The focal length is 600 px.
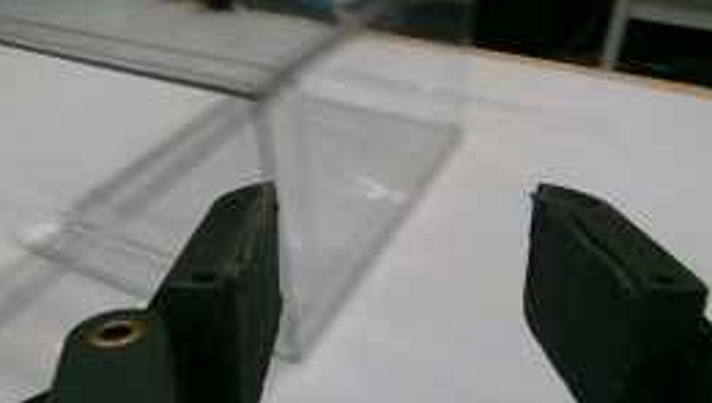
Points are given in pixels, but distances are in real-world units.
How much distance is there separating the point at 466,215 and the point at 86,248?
18.1 centimetres

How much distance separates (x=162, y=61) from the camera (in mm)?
169

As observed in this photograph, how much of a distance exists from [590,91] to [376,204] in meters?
0.212

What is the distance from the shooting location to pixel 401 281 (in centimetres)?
25.8

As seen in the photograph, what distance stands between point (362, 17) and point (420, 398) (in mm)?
133

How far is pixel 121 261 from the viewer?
10.64 inches

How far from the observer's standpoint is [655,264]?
7.5cm

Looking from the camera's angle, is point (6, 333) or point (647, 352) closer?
point (647, 352)

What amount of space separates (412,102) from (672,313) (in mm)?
206

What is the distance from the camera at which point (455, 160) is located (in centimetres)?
33.2

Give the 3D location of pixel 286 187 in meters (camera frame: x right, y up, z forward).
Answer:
(-0.021, 0.004, 0.181)

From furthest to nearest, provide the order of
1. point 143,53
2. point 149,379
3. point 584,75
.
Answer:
point 584,75
point 143,53
point 149,379

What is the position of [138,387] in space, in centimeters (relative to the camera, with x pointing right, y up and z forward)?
(-2.2, -1.9, 6.0)

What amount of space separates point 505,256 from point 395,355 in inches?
2.98

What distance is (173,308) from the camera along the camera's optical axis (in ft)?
0.239

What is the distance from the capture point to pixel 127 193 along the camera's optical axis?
227 mm

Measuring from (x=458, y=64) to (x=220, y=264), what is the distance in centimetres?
26.2

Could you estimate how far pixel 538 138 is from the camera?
349 mm

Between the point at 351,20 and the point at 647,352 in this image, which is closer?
the point at 647,352

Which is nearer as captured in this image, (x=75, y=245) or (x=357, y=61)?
(x=357, y=61)

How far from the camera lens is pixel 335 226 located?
22.4cm

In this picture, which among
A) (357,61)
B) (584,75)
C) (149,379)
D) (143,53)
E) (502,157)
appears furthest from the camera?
(584,75)

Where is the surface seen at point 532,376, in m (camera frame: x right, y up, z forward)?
(0.064, -0.064, 0.215)
